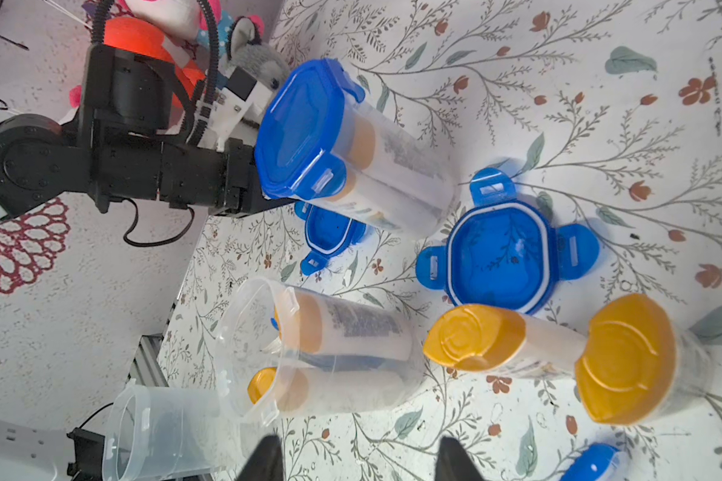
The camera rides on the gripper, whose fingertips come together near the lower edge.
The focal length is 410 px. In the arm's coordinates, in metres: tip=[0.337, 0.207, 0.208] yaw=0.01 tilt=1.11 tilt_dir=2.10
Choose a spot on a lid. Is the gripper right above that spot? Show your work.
Lid: pixel (624, 370)
Going straight down, the gripper lands at: (607, 445)
Gap right in the picture ~ 0.040 m
Gap up in the picture ~ 0.023 m
Picture right, in the arm's axes = (cos(yaw), sin(yaw)) = (cos(0.01), sin(0.01)) = (1.000, 0.010)
Picture up, in the arm's axes = (-sin(yaw), cos(yaw)) = (-0.010, 1.000)
Move = gap right * picture right + gap up * picture up = 0.040 * (1.000, 0.010) + 0.023 * (-0.010, 1.000) = (0.040, 0.023) m
New position = tip + move = (0.337, 0.207) + (0.040, 0.023) = (0.377, 0.230) m
Distance to move = sqrt(0.040**2 + 0.023**2) = 0.046 m
Lined up (within 0.02 m)? 0.046 >= 0.02, so no
